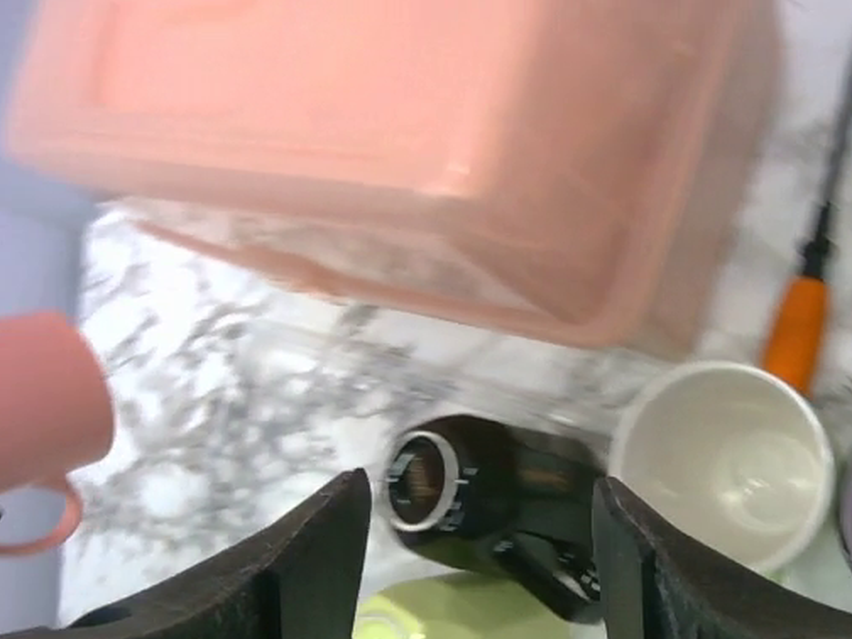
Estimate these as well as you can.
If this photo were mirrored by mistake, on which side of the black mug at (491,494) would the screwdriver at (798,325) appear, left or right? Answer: left
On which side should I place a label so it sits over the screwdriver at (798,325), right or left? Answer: right
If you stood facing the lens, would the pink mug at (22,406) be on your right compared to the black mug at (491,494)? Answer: yes
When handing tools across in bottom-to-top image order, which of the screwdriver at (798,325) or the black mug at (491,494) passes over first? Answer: the black mug
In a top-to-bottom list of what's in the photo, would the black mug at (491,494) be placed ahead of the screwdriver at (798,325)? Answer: no
